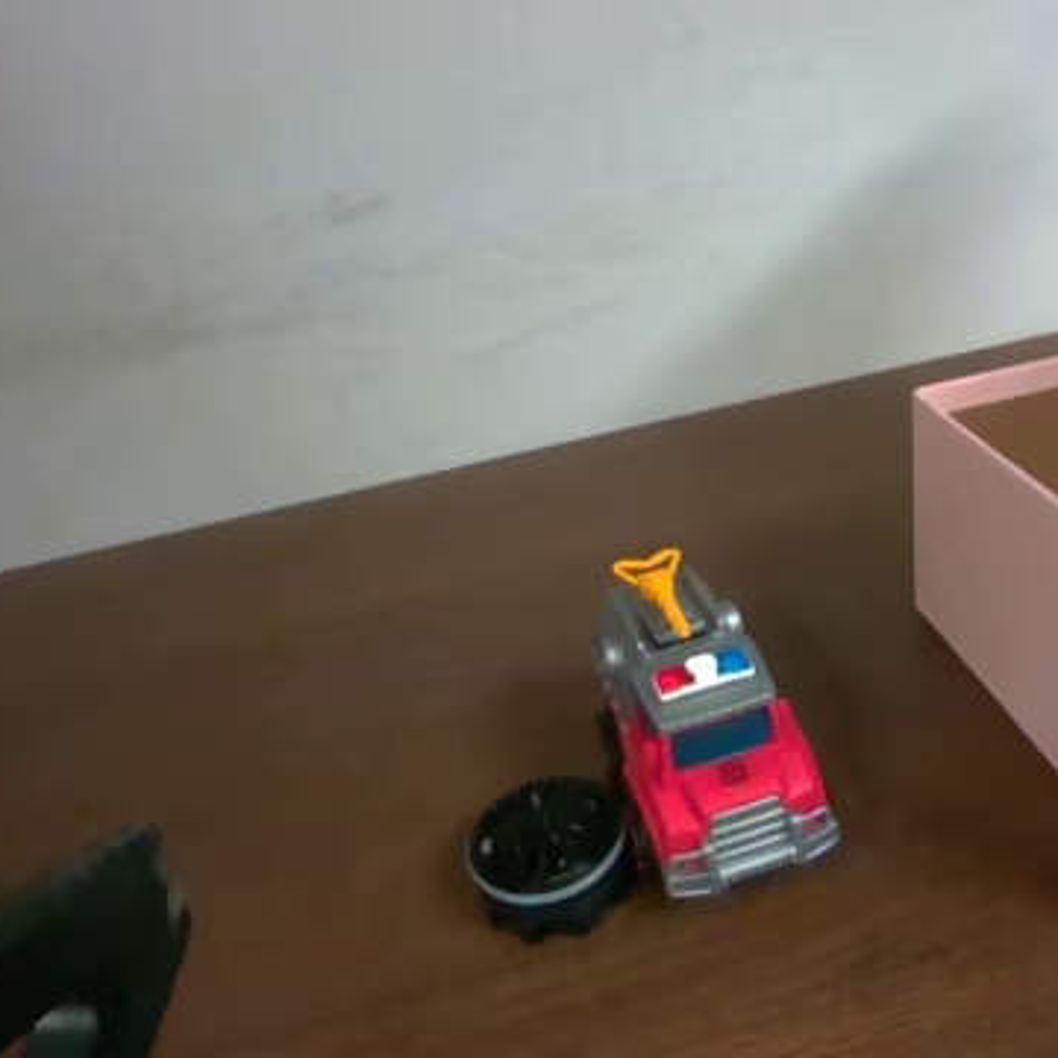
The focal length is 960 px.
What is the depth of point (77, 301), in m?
0.54
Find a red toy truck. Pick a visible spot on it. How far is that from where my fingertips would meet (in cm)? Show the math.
Where the fingertips would meet: pixel (631, 869), depth ≈ 9.5 cm
Red toy truck: pixel (706, 745), depth ≈ 28.6 cm
Forward = object depth − fingertip depth = 28.6 − 9.5 = 19.1 cm
Right of the fingertips ≈ 2.1 cm
Down from the fingertips ≈ 3.0 cm
Straight-line distance = √(forward² + right² + down²) = √(19.1² + 2.1² + 3.0²) = 19.4 cm
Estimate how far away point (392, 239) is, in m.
0.56
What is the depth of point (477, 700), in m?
0.41
